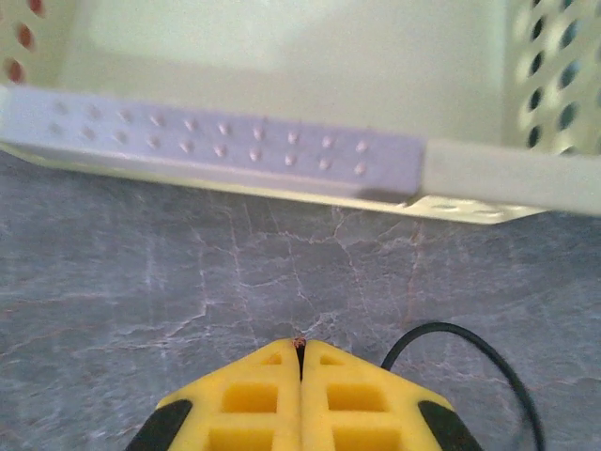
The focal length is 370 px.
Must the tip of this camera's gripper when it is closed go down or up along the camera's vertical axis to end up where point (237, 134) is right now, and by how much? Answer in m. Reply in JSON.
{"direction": "up", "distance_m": 0.051}

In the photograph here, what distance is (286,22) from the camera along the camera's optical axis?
0.530 ft

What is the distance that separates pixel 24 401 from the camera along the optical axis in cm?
13.8

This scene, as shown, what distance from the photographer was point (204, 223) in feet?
0.49

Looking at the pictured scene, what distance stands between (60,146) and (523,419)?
166mm

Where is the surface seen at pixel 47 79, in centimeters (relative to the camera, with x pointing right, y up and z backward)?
(-10.6, 5.9, -15.1)

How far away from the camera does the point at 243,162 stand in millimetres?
65

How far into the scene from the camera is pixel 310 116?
154mm

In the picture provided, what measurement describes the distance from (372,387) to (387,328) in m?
0.07

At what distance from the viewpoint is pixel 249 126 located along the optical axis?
0.07 meters

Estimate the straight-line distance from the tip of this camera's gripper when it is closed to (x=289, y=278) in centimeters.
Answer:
5.4

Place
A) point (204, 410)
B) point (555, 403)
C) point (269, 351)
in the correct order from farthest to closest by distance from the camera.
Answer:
point (555, 403), point (269, 351), point (204, 410)

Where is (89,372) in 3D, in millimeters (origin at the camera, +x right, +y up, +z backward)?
(-82, -58, -140)

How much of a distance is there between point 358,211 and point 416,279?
0.04 metres

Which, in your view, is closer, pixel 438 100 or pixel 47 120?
pixel 47 120

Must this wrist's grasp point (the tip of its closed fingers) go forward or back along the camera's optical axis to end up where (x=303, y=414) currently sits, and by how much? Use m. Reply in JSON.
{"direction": "back", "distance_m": 0.034}

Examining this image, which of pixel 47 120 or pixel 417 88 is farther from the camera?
pixel 417 88

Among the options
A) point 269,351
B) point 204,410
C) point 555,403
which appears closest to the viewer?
point 204,410

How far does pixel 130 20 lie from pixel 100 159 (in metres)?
0.13

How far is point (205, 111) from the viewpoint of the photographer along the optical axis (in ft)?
0.22

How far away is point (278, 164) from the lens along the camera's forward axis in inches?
2.57

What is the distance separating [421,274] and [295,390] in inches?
3.60

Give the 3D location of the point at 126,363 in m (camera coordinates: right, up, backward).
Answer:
(-0.069, -0.054, -0.140)

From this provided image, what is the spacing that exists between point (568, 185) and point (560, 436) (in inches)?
4.62

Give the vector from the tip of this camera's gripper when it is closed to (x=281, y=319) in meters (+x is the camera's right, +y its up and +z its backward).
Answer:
(-0.009, -0.003, -0.049)

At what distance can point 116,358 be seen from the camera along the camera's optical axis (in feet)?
0.46

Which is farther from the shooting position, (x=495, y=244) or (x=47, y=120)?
(x=495, y=244)
